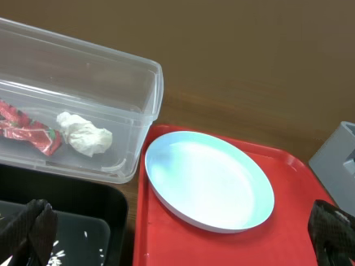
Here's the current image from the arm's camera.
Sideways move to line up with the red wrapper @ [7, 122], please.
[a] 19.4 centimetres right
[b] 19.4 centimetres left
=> [b]
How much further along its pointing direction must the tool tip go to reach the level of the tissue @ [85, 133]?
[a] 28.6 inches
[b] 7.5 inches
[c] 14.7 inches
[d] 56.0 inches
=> [b]
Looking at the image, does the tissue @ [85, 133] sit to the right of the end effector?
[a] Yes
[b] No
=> [b]
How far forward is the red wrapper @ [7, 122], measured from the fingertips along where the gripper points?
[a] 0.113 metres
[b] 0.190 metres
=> [b]
